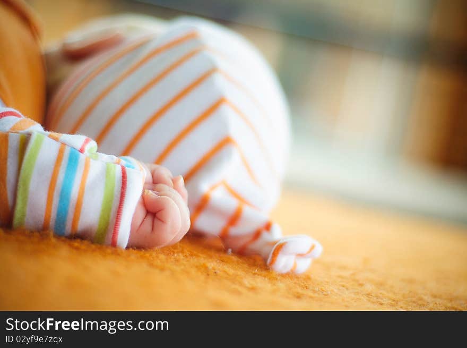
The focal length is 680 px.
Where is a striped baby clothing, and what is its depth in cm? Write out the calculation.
Location: (195, 128)
Opposite edges: (107, 50), (320, 245)
Span in pixels = sqrt((320 - 107)^2 + (245 - 50)^2) = 289 px
Actual span ≈ 17.0 cm
Depth = focal length * actual span / span in pixels = 680 * 17.0 / 289 = 40.0 cm
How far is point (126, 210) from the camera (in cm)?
31.6
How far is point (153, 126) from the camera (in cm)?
39.2
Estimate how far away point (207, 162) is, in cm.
38.8
